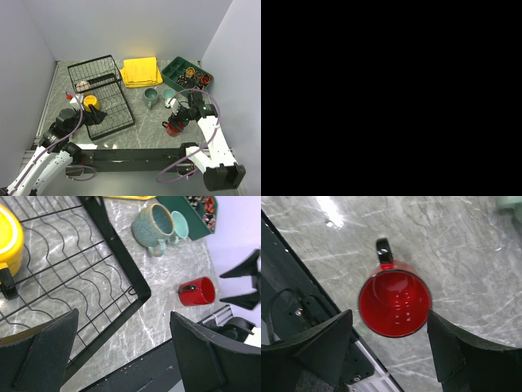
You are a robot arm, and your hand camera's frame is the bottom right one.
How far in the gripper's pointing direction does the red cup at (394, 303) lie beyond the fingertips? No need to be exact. That'd be 8 centimeters.
